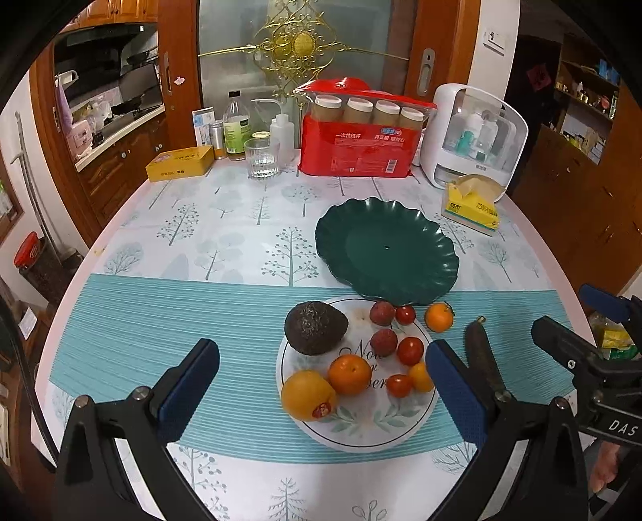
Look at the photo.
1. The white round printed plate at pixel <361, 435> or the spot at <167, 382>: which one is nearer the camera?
the spot at <167, 382>
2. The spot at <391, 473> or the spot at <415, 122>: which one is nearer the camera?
the spot at <391, 473>
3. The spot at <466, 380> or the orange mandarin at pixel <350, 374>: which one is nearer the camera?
the spot at <466, 380>
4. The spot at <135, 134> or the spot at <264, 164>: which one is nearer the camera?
the spot at <264, 164>
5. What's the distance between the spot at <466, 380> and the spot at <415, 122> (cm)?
57.1 cm
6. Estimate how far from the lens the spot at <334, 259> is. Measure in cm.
36.1 cm
